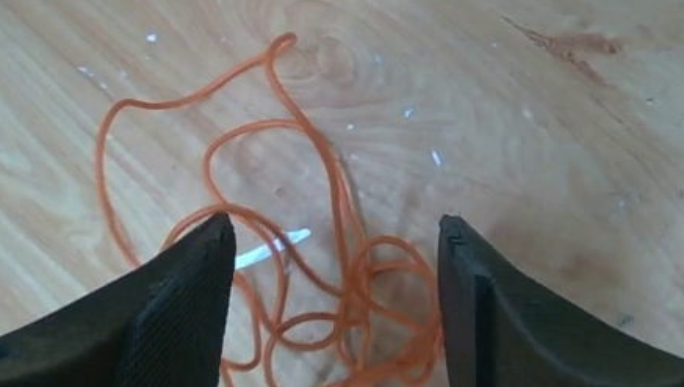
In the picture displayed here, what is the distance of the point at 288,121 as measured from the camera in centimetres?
18.7

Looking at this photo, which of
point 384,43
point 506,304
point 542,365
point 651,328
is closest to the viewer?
point 542,365

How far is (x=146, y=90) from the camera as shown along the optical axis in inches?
8.01

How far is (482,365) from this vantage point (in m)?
0.100

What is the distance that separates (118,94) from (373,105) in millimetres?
82

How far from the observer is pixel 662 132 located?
0.155 m

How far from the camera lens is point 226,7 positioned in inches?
7.72

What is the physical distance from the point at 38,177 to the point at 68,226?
20 mm

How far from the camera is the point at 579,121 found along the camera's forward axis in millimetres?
161

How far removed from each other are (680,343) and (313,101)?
108 millimetres

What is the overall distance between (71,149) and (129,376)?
14.3cm

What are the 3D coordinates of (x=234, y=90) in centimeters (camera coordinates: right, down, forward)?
(-3.1, -3.0, 19.4)

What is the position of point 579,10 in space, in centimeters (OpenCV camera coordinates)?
(5.9, -4.6, 16.2)

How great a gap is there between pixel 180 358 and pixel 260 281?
78 millimetres

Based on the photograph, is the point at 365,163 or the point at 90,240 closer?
the point at 365,163

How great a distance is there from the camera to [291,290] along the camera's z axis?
184 mm

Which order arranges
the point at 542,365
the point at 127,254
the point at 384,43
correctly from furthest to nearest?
the point at 127,254 → the point at 384,43 → the point at 542,365

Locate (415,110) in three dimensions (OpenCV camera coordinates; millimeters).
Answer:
(19, -22, 175)

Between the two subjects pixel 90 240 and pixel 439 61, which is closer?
pixel 439 61

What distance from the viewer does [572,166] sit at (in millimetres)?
161

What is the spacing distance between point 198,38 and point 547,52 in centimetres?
10.1

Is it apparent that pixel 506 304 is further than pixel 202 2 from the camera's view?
No

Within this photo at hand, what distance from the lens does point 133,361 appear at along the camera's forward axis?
0.087m
